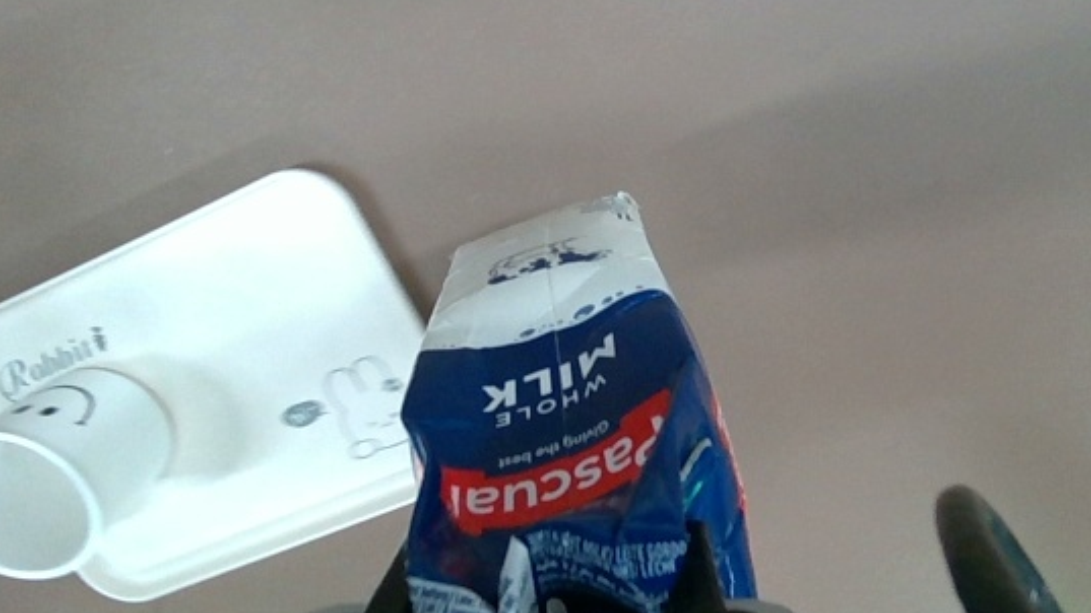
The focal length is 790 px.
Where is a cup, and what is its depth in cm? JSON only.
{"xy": [72, 457], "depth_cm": 41.2}
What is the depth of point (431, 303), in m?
0.464
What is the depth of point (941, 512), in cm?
10.8
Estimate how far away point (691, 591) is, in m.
0.128
